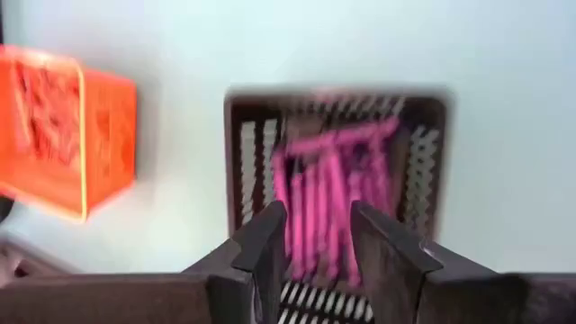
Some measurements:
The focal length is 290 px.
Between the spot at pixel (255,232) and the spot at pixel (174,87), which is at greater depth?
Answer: spot at pixel (174,87)
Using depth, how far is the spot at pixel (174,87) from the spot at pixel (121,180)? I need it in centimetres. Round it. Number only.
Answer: 8
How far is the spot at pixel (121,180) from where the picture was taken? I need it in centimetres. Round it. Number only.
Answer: 22
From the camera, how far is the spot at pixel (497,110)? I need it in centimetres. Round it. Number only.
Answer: 15
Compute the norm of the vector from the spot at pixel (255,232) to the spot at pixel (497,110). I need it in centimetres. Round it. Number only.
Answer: 14
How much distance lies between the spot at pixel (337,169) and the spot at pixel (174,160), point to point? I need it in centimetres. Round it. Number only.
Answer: 12
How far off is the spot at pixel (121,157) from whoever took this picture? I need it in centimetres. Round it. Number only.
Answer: 21
